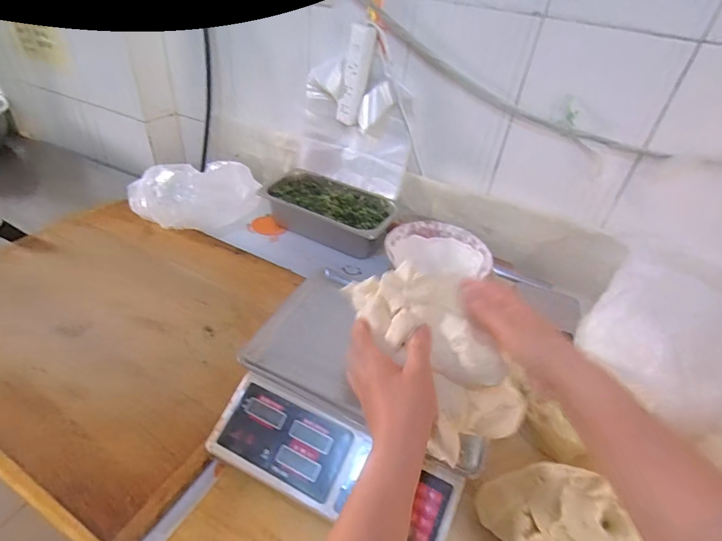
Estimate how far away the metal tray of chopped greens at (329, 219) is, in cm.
96.9
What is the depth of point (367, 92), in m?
0.923
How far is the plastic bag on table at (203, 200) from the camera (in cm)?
90.8
